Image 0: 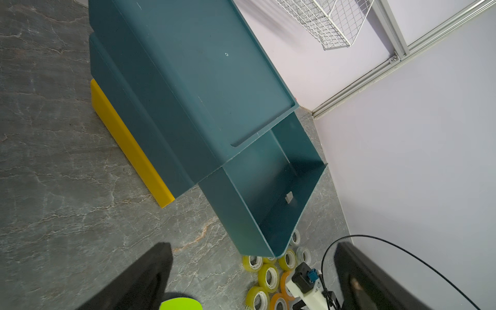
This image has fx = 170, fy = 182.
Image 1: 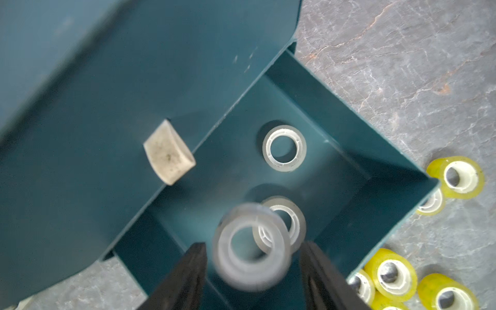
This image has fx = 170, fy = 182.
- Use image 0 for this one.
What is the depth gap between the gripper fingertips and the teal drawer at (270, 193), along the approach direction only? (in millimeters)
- That'd be 157 millimetres.
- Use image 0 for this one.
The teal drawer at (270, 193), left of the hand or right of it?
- I'd say right.
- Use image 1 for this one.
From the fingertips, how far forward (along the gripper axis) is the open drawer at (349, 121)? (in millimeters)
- It's 63 millimetres.
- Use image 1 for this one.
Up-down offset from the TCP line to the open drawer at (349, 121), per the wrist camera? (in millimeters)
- That's 49 millimetres up, gripper frame.
